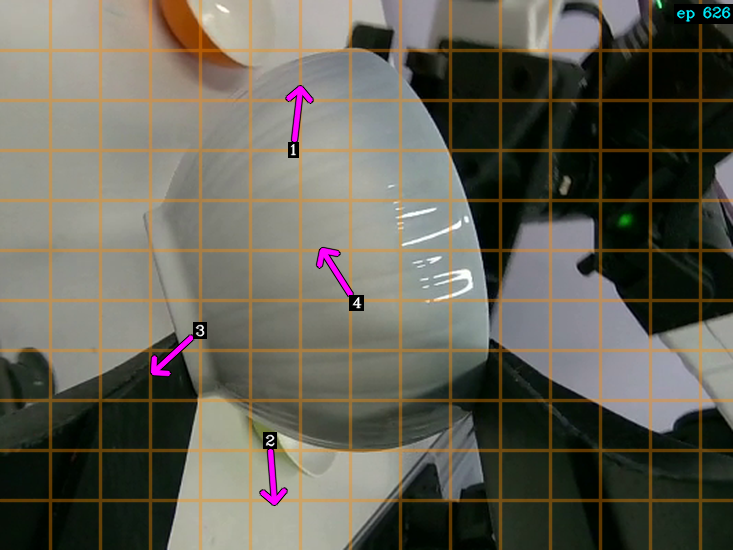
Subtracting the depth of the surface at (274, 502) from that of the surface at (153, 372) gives -14.5 inches.
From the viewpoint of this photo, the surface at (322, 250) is 4.4 inches away.
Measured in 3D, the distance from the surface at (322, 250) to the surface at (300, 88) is 1.5 inches.
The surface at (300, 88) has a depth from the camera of 4.7 inches.
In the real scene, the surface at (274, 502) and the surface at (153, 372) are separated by 16.2 inches, point to point.
